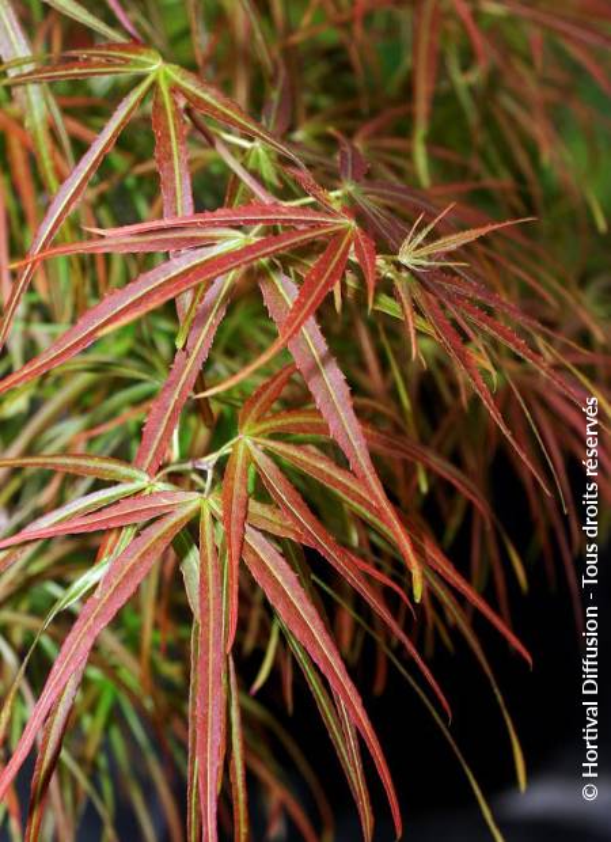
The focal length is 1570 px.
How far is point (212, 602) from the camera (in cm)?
33.9
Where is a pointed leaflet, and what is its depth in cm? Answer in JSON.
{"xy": [209, 678], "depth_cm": 33.3}
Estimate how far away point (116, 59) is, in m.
0.391
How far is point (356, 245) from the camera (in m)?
0.337
